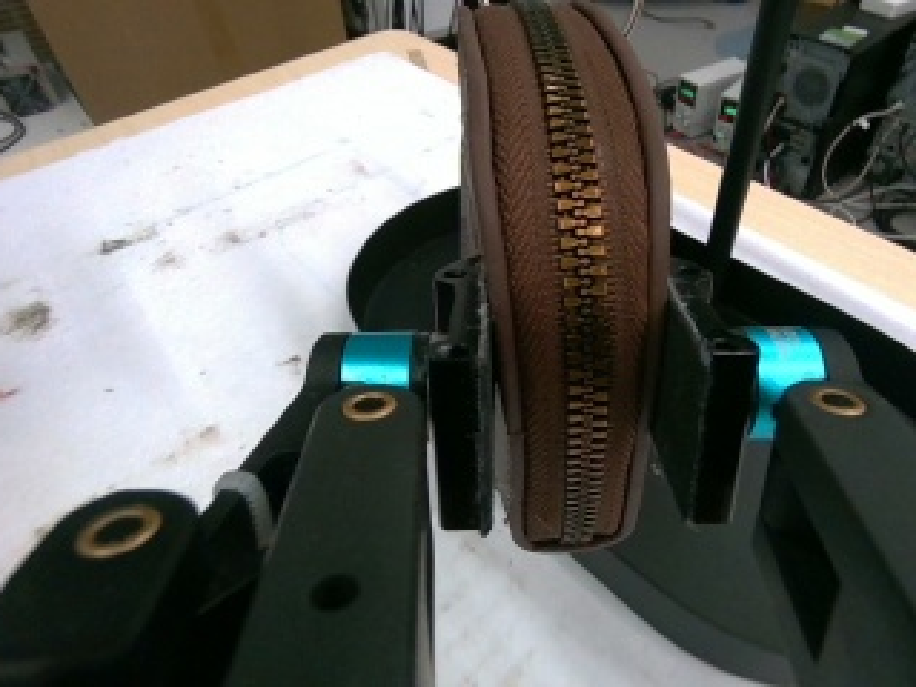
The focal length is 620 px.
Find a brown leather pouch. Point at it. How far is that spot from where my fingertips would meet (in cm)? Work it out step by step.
Where the fingertips would meet: pixel (566, 379), depth ≈ 11.2 cm
Brown leather pouch: pixel (565, 176), depth ≈ 9.1 cm
Ahead = object depth − fingertip depth = 9.1 − 11.2 = -2.1 cm
Right of the fingertips ≈ -0.2 cm
Down from the fingertips ≈ -3.1 cm
Straight-line distance = √(ahead² + right² + down²) = √((-2.1)² + (-0.2)² + (-3.1)²) = 3.7 cm
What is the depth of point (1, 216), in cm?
40.3
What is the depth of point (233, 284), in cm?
34.5
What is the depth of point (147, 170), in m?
0.437
